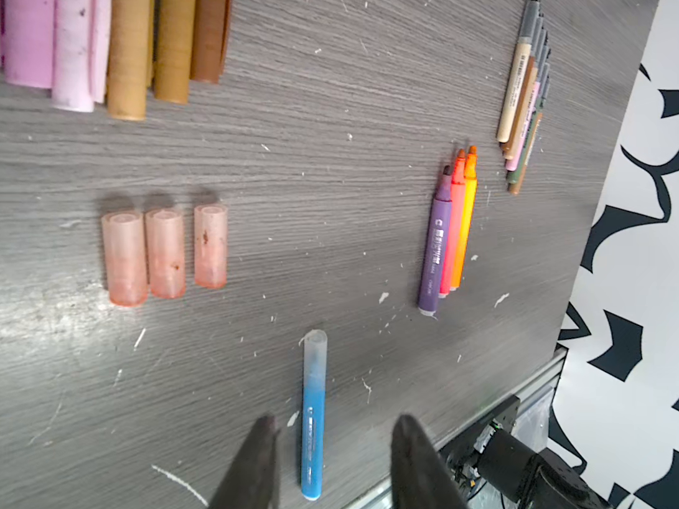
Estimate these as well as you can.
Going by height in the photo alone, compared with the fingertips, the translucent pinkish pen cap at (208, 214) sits higher.
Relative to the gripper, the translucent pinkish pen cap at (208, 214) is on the left.
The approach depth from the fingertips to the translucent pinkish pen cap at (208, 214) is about 0.11 metres.
